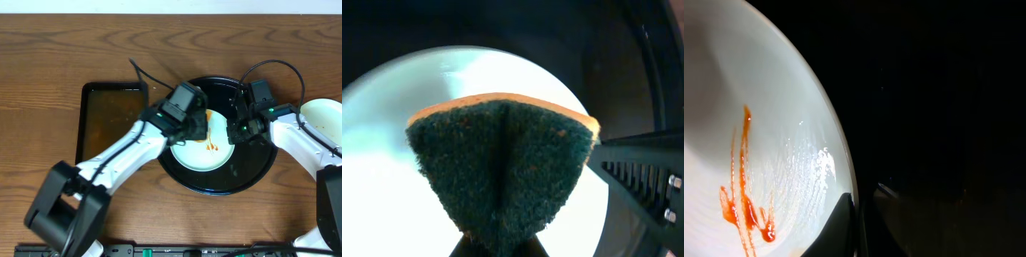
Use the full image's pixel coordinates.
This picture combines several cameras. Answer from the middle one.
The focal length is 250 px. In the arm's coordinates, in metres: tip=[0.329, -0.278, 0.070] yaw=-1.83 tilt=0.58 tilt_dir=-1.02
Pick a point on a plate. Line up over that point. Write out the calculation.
Plate: pixel (354, 190)
Spot straight below the gripper: (453, 183)
Error right in the image ≈ -0.055 m
Error up in the image ≈ 0.001 m
Image right, in the arm's axes = (cos(yaw), sin(yaw)) = (cos(-1.83), sin(-1.83)) = (-0.256, -0.967)
Image up, in the arm's axes = (-sin(yaw), cos(yaw)) = (0.967, -0.256)
Move = error right × image right + error up × image up = -0.055 × (-0.256, -0.967) + 0.001 × (0.967, -0.256) = (0.015, 0.053) m
New position = tip + move = (0.329, -0.278) + (0.015, 0.053) = (0.344, -0.225) m
Length of the move = √(0.015² + 0.053²) = 0.055 m
Lined up before moving (within 0.02 m)? 0.055 ≥ 0.02, so no
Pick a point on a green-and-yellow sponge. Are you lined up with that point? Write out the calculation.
Green-and-yellow sponge: pixel (500, 170)
Spot straight below the gripper: (453, 183)
Error right in the image ≈ -0.009 m (measured in the arm's xy plane; from this camera angle, the point appears right of the landing spot)
Error up in the image ≈ 0.025 m
Image right, in the arm's axes = (cos(yaw), sin(yaw)) = (cos(-1.83), sin(-1.83)) = (-0.256, -0.967)
Image up, in the arm's axes = (-sin(yaw), cos(yaw)) = (0.967, -0.256)
Move = error right × image right + error up × image up = -0.009 × (-0.256, -0.967) + 0.025 × (0.967, -0.256) = (0.026, 0.002) m
New position = tip + move = (0.329, -0.278) + (0.026, 0.002) = (0.355, -0.276) m
Length of the move = √(0.026² + 0.002²) = 0.026 m
Lined up (within 0.02 m)? 0.026 ≥ 0.02, so no
